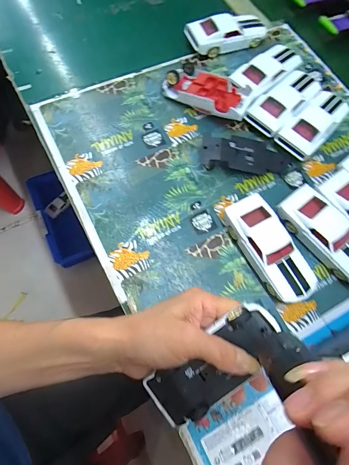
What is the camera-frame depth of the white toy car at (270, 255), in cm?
34.2
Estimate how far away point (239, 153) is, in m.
0.381
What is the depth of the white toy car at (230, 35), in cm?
47.0
